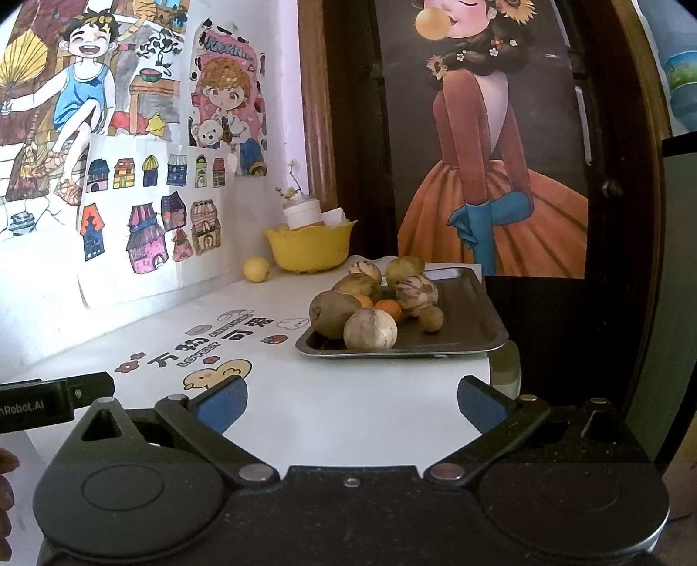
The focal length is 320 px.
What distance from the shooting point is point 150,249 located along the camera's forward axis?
1.501 ft

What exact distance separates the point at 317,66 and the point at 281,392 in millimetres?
828

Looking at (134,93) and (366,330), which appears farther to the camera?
(134,93)

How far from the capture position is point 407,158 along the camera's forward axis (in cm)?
90.8

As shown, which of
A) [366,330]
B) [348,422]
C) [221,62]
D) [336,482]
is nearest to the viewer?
[336,482]

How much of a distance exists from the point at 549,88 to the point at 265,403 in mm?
1055

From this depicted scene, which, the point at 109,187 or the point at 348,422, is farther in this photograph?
the point at 109,187

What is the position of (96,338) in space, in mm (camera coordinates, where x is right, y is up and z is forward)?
(-380, -56, 370)

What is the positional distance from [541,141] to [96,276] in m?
1.08

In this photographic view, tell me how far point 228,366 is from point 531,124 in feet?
3.17

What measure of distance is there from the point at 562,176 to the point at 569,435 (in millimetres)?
968

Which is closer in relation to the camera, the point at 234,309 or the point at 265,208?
the point at 234,309

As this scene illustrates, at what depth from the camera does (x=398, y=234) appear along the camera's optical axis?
3.261 ft

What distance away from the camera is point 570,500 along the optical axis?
4.0cm

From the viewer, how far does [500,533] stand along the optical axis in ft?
0.12

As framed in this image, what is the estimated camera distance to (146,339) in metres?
0.38

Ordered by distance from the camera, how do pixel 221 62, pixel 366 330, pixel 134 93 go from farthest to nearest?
pixel 221 62 > pixel 134 93 > pixel 366 330

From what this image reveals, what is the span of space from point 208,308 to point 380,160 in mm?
701

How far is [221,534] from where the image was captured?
0.122 feet

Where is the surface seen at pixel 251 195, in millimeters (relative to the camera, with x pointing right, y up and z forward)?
(-234, 243, 699)

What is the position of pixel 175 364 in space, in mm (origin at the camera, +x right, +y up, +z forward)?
(-189, -68, 308)

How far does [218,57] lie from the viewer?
0.52 meters

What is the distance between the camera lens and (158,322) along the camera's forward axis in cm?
43.8
